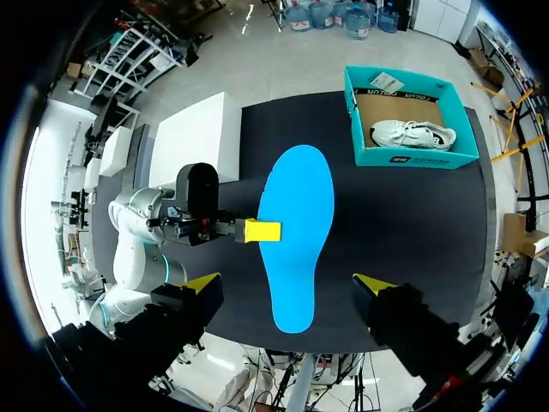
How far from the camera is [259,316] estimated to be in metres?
0.587

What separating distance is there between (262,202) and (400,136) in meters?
0.448

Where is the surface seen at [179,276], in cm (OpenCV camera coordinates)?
(-23.3, 14.1, 32.1)

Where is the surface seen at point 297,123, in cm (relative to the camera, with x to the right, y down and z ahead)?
(3.4, -30.6, 57.4)

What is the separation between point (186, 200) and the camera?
20.2 centimetres

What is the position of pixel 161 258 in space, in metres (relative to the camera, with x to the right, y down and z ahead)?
(-0.247, 0.093, 0.283)

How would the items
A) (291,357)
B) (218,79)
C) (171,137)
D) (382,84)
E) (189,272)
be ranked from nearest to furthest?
(382,84) → (171,137) → (189,272) → (291,357) → (218,79)

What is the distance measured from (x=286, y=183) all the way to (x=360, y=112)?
19.54 inches

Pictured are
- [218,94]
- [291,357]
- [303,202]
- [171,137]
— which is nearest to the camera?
[303,202]

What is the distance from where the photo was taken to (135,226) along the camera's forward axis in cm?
22.0

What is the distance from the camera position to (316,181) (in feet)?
0.667

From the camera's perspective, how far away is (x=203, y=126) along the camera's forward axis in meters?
0.507

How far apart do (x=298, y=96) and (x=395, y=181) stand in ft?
1.500

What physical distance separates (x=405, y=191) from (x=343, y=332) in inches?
20.52

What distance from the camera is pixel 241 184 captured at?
2.028ft

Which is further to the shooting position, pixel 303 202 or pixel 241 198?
pixel 241 198

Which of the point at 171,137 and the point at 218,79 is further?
the point at 218,79

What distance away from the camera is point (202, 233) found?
0.692 ft

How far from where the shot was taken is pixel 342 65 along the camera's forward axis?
1279mm

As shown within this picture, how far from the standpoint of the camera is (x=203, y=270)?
2.146ft

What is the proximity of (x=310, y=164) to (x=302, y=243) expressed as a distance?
0.302 feet

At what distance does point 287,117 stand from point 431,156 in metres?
0.487

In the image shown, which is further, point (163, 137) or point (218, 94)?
point (163, 137)
